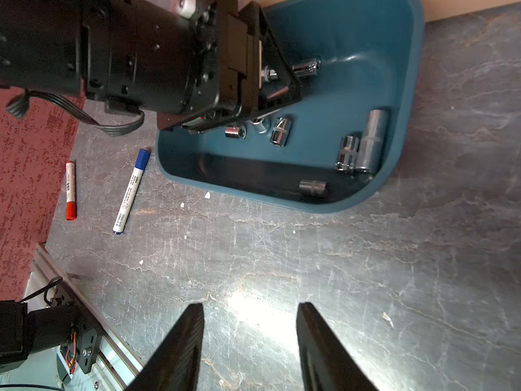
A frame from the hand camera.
My fingers reach the shallow dark teal tub @ (364,36) once I move 10 cm to the right, 12 cm up and 17 cm forward.
